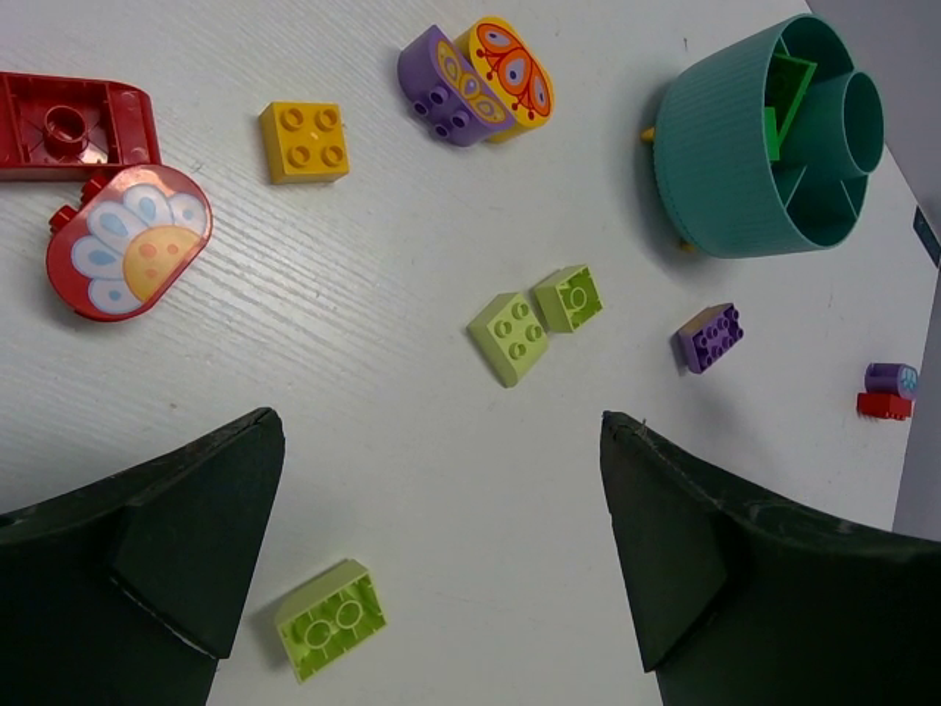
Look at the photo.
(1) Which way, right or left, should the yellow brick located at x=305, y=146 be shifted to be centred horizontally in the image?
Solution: right
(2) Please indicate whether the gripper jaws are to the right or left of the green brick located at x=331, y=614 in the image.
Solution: right
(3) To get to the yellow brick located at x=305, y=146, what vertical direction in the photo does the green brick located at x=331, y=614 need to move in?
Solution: up
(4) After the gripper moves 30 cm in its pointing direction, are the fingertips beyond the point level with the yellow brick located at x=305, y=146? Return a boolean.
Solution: True
